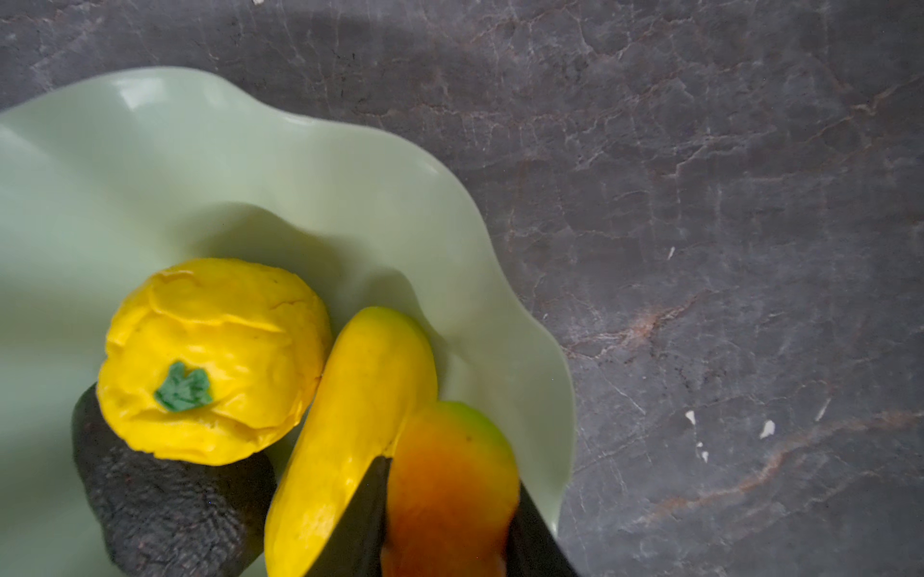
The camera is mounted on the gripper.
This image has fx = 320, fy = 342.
> If you widened the canvas to add room next to the long yellow fruit at (380, 371) on the side away from the bumpy yellow fruit at (229, 321), which edge would you extend, right or left?
right
> In the camera's view, shifting the gripper which way, right or left, would narrow the sideways gap to the bumpy yellow fruit at (229, 321)?
left
> Which edge of the photo, right or left, is the mint-green fruit bowl at (155, 171) nearer to?
left
